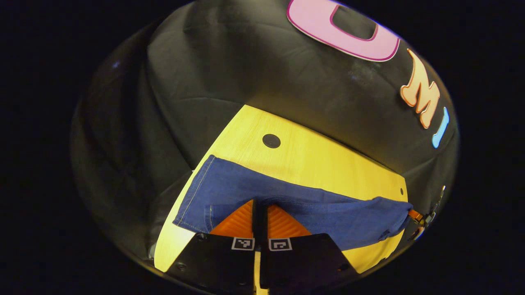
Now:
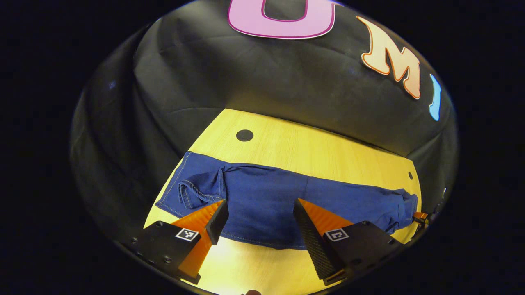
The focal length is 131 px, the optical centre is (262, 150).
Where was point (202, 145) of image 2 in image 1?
[224, 147]
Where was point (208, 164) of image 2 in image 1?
[236, 174]
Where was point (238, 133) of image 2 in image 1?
[264, 137]
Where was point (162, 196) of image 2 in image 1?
[179, 210]
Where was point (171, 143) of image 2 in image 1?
[173, 133]
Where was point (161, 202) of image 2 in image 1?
[181, 219]
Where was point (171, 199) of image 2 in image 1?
[193, 215]
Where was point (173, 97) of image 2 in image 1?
[186, 83]
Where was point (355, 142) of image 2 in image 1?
[364, 158]
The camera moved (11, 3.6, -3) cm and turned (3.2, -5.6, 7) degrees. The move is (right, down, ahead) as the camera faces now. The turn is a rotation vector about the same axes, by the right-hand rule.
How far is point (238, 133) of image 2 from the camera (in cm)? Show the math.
Same point in image 1: (264, 137)
Lens distortion: small
Corrected for the turn = (264, 137) rotated by (-3.2, 5.6, -7) degrees = (276, 143)
Shift in x = 276 − 238 = 38 px
Pixels from centre = 276 − 262 = 14 px
Depth = (focal length × move right − pixels from centre × move ahead) / shift = (131 × 11 − 14 × (-3)) / 38 = (1441 − (-42)) / 38 = 1483 / 38 = 39.0 cm
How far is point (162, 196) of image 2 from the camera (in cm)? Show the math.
Same point in image 1: (179, 210)
Lens distortion: too large to triangulate
Depth by eye ≈ 22.1 cm
